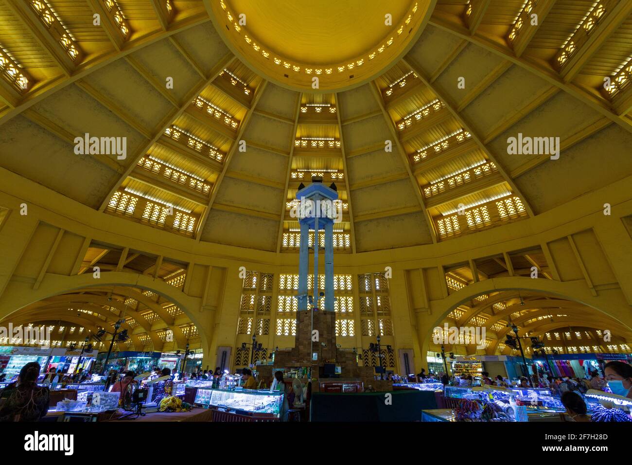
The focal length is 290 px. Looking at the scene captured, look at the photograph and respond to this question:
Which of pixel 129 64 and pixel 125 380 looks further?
pixel 129 64

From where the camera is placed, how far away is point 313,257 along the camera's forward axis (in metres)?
24.5

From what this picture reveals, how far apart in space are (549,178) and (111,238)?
1088 inches

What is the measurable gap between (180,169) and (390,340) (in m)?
20.2

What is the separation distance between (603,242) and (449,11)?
14615mm

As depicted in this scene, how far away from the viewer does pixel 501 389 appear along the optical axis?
726 cm

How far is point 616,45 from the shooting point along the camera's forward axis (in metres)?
12.1

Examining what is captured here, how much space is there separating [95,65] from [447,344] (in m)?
38.1

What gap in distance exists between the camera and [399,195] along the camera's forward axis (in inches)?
901

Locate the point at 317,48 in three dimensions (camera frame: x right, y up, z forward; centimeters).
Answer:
(11, 1235, 1920)

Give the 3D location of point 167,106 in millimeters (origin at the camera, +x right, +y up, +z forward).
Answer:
(-9264, 7865, 17906)

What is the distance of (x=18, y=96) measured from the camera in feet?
43.4

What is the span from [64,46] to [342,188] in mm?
18068

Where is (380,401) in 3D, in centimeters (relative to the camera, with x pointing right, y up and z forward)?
(140, -367, 623)

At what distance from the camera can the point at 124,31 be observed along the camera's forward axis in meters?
14.0

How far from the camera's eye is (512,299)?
105 feet

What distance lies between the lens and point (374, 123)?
21.0 m

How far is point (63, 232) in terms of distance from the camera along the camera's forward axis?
1650 centimetres

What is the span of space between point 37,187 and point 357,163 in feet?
65.6

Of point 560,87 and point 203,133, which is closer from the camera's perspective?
point 560,87

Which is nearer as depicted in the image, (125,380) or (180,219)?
(125,380)
